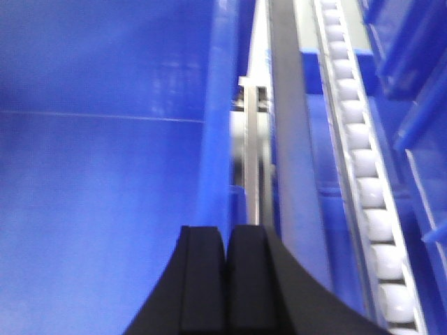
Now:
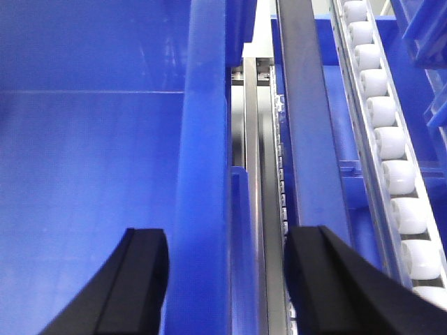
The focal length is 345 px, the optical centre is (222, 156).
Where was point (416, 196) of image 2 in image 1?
[385, 208]
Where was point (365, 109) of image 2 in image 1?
[343, 134]
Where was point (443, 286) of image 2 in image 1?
[405, 285]
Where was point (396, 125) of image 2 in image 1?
[369, 147]
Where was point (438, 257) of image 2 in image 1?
[401, 259]
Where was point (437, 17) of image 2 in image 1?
[403, 58]
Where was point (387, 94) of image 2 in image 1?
[363, 121]
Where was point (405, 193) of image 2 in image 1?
[375, 205]
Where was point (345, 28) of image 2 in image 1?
[329, 65]
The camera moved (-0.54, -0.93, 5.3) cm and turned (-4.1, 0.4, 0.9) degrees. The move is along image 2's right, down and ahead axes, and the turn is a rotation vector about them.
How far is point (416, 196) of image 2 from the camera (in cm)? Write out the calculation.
In image 1: (385, 208)
Lens distortion: small
Corrected for the turn = (385, 208) rotated by (4.1, -0.4, -0.9) degrees = (381, 180)
Parallax in x = 381 − 416 = -35 px
Pixels from centre = 381 − 222 = 159 px
Depth = (focal length × move right − pixels from centre × move ahead) ÷ parallax = (345 × (-0.54) − 159 × 5.3) ÷ (-35) = (-186.3 − 842.7) ÷ (-35) = -1029 ÷ (-35) = 29.4 cm
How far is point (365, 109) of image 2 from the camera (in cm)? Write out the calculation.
In image 1: (343, 134)
Lens distortion: small
Corrected for the turn = (343, 134) rotated by (4.1, -0.4, -0.9) degrees = (341, 107)
Parallax in x = 341 − 365 = -24 px
Pixels from centre = 341 − 222 = 119 px
Depth = (focal length × move right − pixels from centre × move ahead) ÷ parallax = (345 × (-0.54) − 119 × 5.3) ÷ (-24) = (-186.3 − 630.7) ÷ (-24) = -817 ÷ (-24) = 34.0 cm
